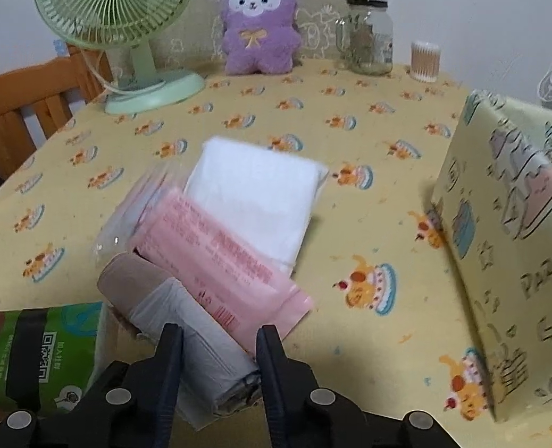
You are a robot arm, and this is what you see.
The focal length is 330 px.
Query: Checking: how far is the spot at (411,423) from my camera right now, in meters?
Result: 0.066 m
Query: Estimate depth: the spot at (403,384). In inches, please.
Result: 5.4 in
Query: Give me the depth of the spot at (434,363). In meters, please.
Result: 0.143 m
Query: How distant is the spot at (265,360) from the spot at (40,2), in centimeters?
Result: 45.8 cm
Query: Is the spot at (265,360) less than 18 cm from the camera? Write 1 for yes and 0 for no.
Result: 1
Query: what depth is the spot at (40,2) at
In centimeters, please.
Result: 25.8 cm
